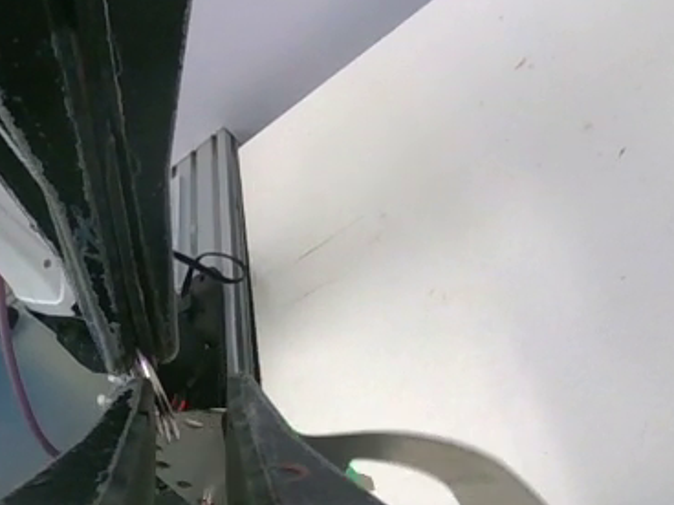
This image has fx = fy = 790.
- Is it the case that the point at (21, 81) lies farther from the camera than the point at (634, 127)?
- no
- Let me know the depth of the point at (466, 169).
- approximately 56.5 cm
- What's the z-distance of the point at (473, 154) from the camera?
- approximately 57.1 cm
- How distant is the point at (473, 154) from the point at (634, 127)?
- approximately 10.7 cm
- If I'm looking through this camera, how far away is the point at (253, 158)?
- approximately 76.1 cm
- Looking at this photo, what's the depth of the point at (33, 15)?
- approximately 11.6 cm
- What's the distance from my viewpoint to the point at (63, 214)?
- approximately 13.2 cm
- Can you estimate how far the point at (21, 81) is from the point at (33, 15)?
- approximately 1.0 cm
